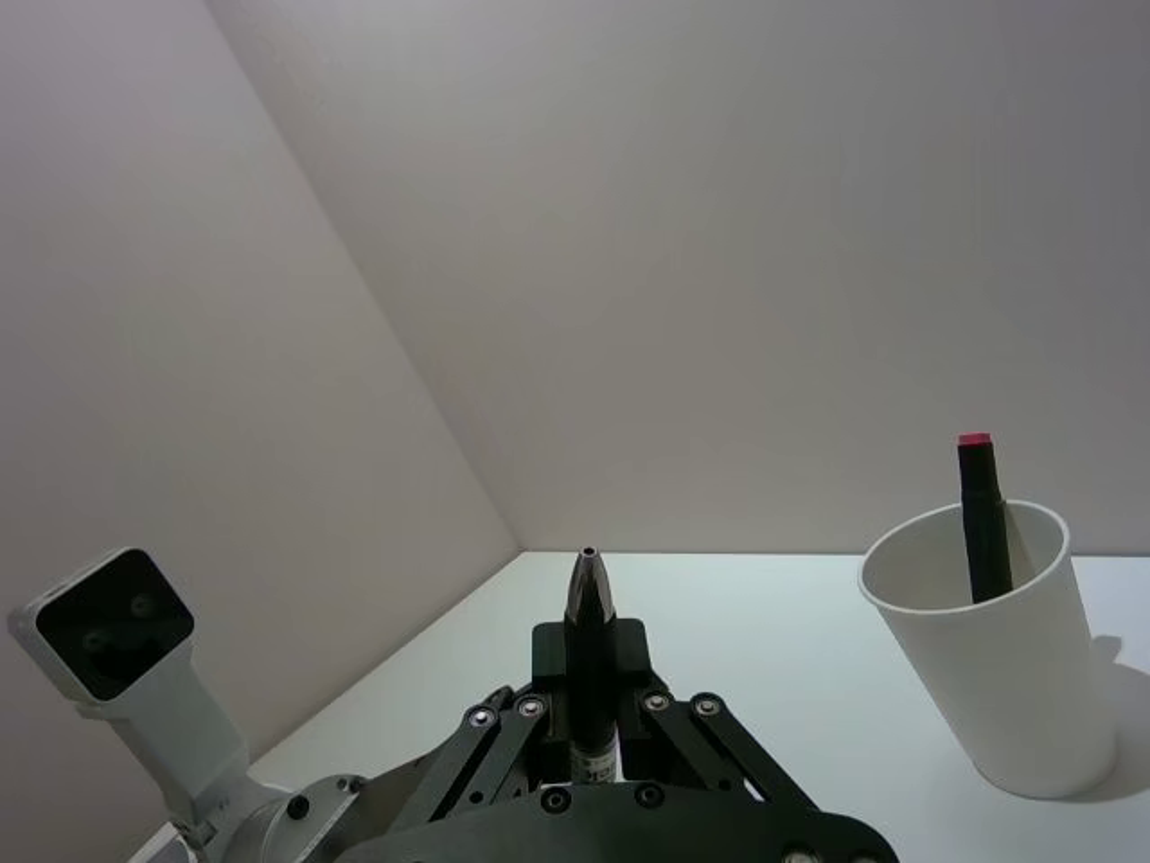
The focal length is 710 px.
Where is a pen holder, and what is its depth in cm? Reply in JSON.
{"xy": [1003, 666], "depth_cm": 28.5}
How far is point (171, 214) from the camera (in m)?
0.74
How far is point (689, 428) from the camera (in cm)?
63.6
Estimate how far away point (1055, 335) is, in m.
0.39
